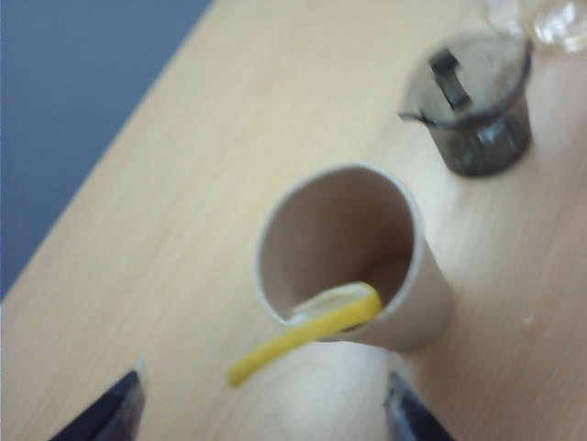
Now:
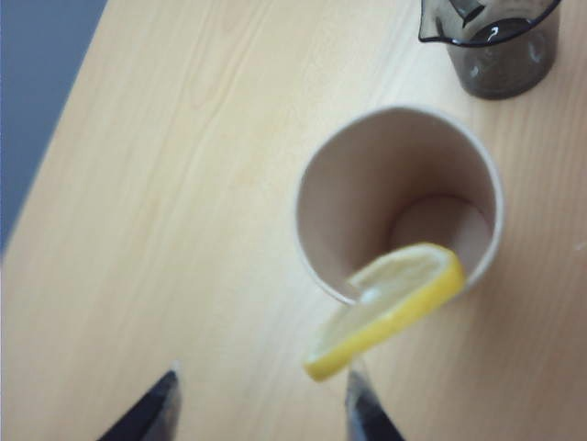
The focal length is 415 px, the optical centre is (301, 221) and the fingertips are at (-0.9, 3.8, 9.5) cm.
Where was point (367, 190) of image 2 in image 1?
[334, 239]
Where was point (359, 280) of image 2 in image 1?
[301, 309]
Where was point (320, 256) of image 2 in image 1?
[275, 285]
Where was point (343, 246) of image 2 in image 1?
[304, 284]
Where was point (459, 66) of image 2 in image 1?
[438, 144]
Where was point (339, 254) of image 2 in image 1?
[296, 289]
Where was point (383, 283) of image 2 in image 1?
[313, 310]
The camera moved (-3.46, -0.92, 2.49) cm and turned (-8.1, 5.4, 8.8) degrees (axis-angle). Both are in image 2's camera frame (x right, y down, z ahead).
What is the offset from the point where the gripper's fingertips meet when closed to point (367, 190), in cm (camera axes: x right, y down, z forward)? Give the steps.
In image 1: (334, 239)
Lens distortion: small
Without the rotation = (334, 239) rotated by (8.1, -5.4, -8.8) degrees = (293, 178)
Shift in x = 293 - 367 = -74 px
Pixels from centre = 293 - 301 = -8 px
Depth = (focal length * move right - pixels from centre * move ahead) / shift = (415 * (-3.46) - (-8) * 2.49) / (-74) = (-1435.9 - (-19.92)) / (-74) = -1415.98 / (-74) = 19.1 cm
Right of the camera = (x - centre x) * depth / focal length = (367 - 301) * 19.1 / 415 = 3.0 cm
Down from the camera = (y - centre y) * depth / focal length = (190 - 221) * 19.1 / 415 = -1.4 cm
Offset = (right, down, depth) - fingertips = (3.0, -1.4, 19.1) - (-0.9, 3.8, 9.5) = (3.9, -5.2, 9.6) cm
Between the fingers? no
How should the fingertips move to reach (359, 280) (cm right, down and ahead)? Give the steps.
In image 1: (301, 309)
Lens distortion: small
Without the rotation = (301, 309) rotated by (8.1, -5.4, -8.8) degrees = (271, 251)
Shift in x = 271 - 359 = -88 px
Pixels from centre = 271 - 301 = -30 px
Depth = (focal length * move right - pixels from centre * move ahead) / shift = (415 * (-3.46) - (-30) * 2.49) / (-88) = (-1435.9 - (-74.7)) / (-88) = -1361.2 / (-88) = 15.5 cm
Right of the camera = (x - centre x) * depth / focal length = (359 - 301) * 15.5 / 415 = 2.2 cm
Down from the camera = (y - centre y) * depth / focal length = (280 - 221) * 15.5 / 415 = 2.2 cm
Offset = (right, down, depth) - fingertips = (2.2, 2.2, 15.5) - (-0.9, 3.8, 9.5) = (3.1, -1.6, 6.0) cm
Between the fingers? no
